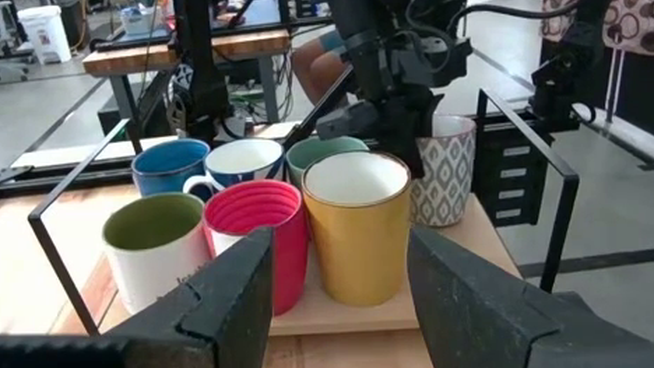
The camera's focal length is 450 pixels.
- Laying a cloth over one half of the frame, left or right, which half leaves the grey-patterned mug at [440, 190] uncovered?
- left
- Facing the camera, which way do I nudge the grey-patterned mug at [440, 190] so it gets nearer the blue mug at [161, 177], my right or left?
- right
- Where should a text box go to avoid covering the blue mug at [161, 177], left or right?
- right
